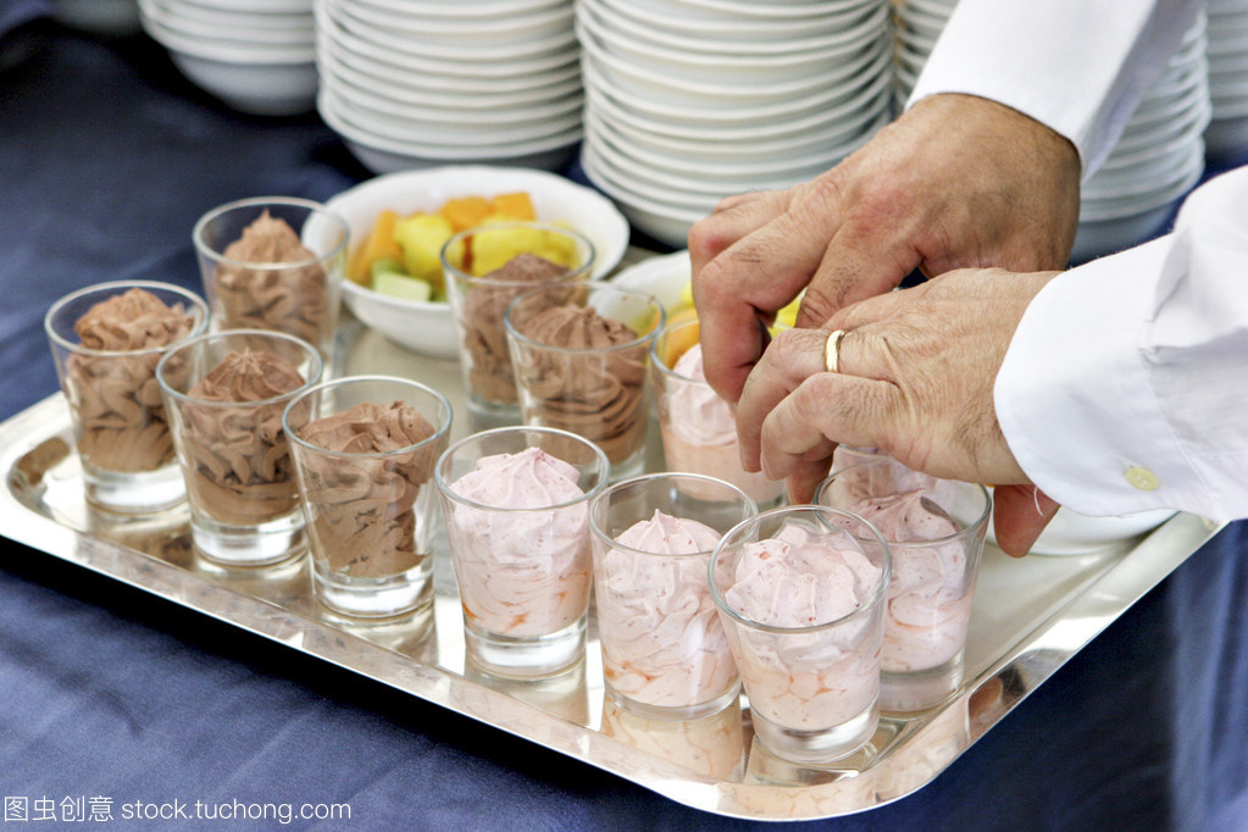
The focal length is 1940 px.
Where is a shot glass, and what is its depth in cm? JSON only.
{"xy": [805, 627], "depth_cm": 63.9}
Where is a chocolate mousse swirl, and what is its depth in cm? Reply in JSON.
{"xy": [123, 381], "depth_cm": 79.3}
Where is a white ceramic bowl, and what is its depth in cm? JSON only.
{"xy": [432, 197], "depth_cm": 101.3}
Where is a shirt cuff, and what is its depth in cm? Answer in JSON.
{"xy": [1091, 392], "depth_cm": 63.6}
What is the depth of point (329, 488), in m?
0.728
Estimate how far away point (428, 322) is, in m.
0.905
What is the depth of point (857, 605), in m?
0.655
